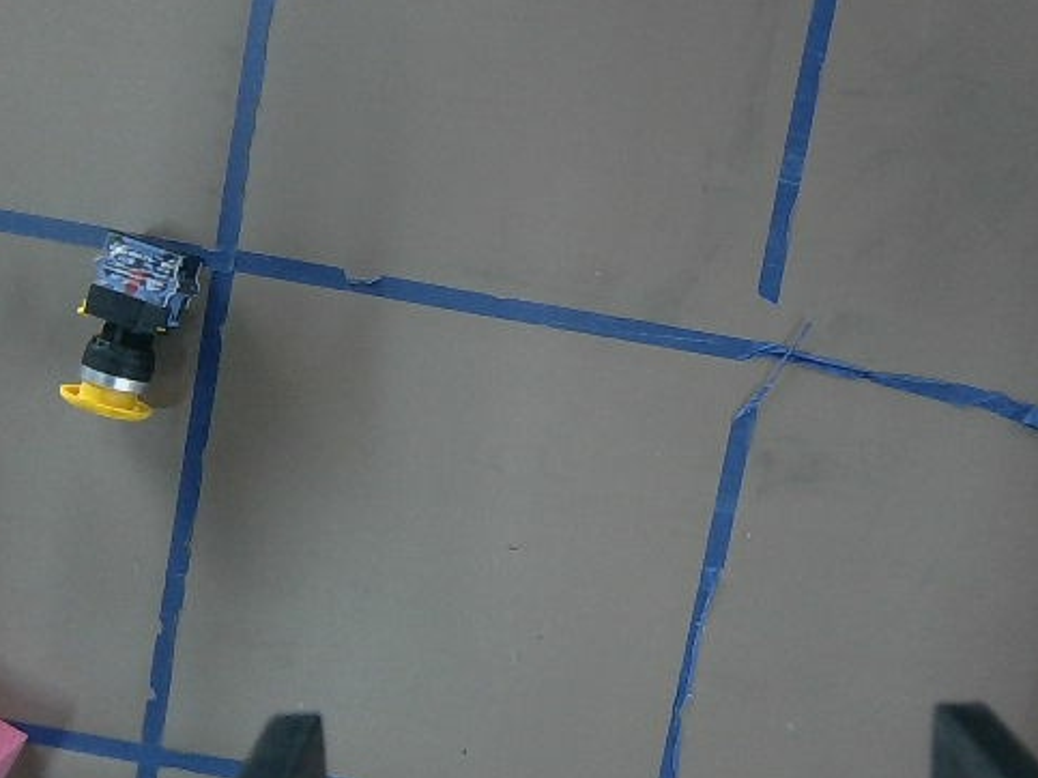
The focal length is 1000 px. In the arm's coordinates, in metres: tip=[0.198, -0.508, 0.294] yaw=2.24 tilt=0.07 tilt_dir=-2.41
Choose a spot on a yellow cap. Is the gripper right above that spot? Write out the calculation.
Yellow cap: at (110, 402)
Where the gripper would land: (583, 480)
Offset right in the picture ≈ -0.201 m
Offset up in the picture ≈ 0.041 m
Picture right, in the arm's axes = (cos(yaw), sin(yaw)) = (cos(2.24), sin(2.24)) = (-0.620, 0.784)
Picture up, in the arm's axes = (-sin(yaw), cos(yaw)) = (-0.784, -0.620)
Move = offset right * picture right + offset up * picture up = -0.201 * (-0.620, 0.784) + 0.041 * (-0.784, -0.620) = (0.092, -0.183) m
Goal = tip + move = (0.198, -0.508) + (0.092, -0.183) = (0.290, -0.691) m
Length of the move = sqrt(0.092^2 + (-0.183)^2) = 0.205 m
Lined up (within 0.02 m)? 0.205 >= 0.02, so no
